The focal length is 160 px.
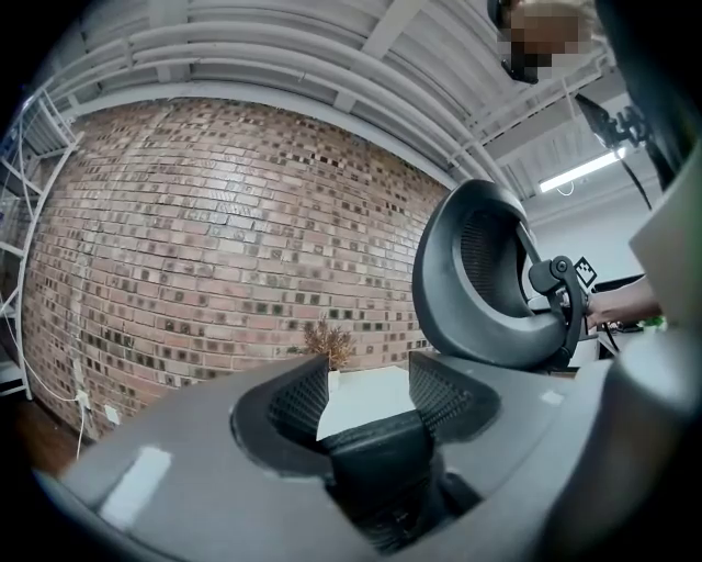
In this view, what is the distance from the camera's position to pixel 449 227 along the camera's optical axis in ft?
0.301

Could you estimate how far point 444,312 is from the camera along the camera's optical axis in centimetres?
8.2

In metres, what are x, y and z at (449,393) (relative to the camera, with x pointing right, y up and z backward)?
(0.041, -0.048, -0.056)

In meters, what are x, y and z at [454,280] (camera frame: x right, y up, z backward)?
(0.058, 0.000, -0.086)

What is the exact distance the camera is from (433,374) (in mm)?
68

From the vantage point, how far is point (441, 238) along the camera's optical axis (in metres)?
0.091

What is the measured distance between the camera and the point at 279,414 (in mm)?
50

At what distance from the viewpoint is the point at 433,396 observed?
67 millimetres

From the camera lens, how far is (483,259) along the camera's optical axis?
0.105 metres

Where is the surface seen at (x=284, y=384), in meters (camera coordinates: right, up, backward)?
(-0.027, -0.041, -0.056)

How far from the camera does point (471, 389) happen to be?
46 mm

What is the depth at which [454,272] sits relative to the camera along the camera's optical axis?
8.7 centimetres
